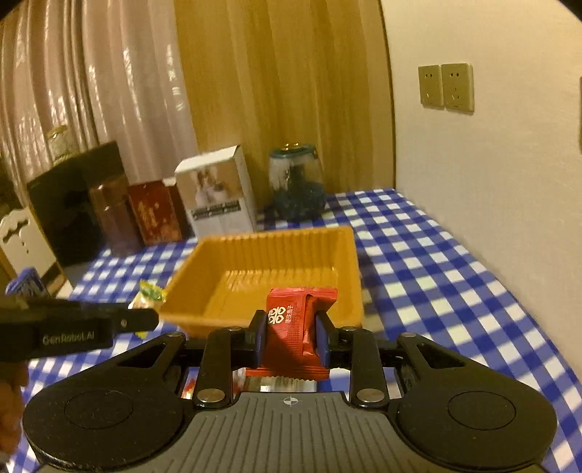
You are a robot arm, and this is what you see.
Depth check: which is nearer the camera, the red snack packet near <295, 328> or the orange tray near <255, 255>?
red snack packet
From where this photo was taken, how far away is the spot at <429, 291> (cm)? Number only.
37.5
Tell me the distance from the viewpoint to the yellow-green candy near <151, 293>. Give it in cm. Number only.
20.3
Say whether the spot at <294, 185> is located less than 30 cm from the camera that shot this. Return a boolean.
False
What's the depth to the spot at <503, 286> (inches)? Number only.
13.6
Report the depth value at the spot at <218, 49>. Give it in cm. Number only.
49.0
